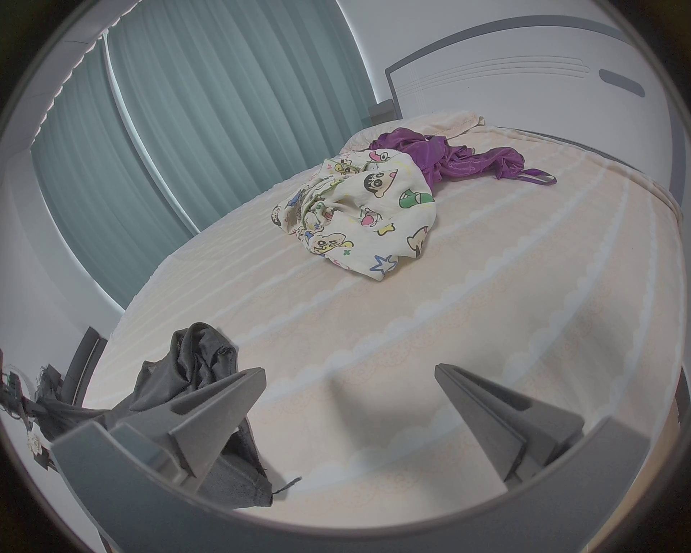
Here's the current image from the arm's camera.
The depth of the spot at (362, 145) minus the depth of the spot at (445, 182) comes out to 55.7 cm.
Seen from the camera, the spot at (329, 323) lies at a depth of 17.6 cm.
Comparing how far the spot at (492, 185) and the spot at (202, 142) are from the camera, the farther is the spot at (202, 142).
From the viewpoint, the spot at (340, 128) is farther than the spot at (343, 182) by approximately 101.6 cm.
